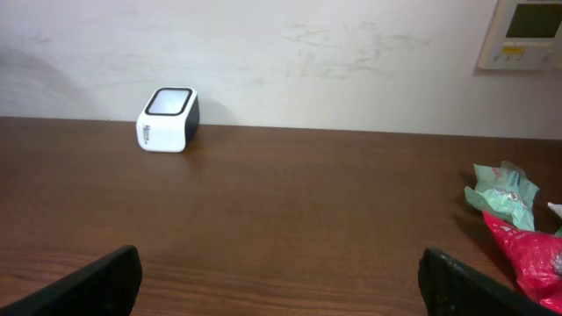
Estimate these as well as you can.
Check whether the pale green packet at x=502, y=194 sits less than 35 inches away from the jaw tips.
Yes.
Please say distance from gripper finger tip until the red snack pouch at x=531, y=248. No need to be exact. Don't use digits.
Twelve inches.
